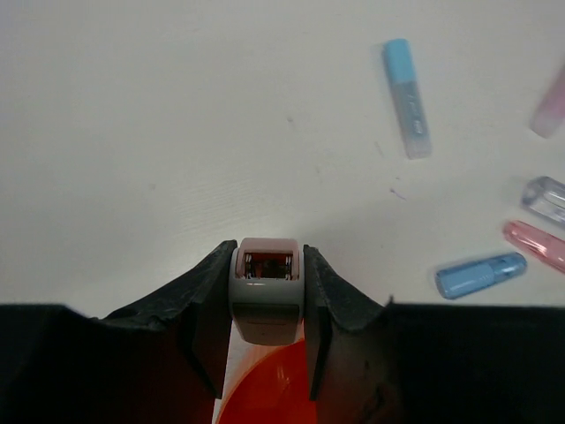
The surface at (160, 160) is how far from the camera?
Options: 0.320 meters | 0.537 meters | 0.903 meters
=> 0.320 meters
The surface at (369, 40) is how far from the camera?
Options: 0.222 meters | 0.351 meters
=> 0.351 meters
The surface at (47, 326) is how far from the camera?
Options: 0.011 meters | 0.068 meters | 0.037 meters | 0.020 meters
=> 0.037 meters
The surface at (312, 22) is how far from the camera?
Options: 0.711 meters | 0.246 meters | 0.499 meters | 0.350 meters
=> 0.350 meters
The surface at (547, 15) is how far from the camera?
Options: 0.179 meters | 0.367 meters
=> 0.367 meters
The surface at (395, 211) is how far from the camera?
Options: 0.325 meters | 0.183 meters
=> 0.325 meters
